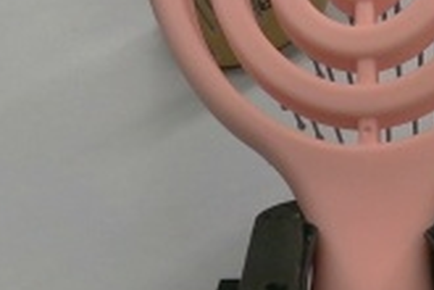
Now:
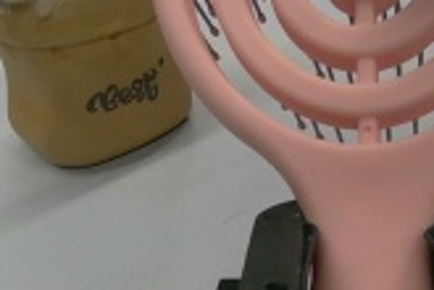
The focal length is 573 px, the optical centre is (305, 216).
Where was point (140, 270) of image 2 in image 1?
hidden
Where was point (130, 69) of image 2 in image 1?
out of view
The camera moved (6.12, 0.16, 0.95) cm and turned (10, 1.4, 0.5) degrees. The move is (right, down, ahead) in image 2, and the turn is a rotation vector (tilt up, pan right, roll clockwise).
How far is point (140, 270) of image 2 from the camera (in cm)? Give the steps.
In image 1: hidden, so can't triangulate
Depth: about 22.0 cm
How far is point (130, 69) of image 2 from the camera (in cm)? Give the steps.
In image 1: out of view, so can't triangulate
Depth: about 24.4 cm
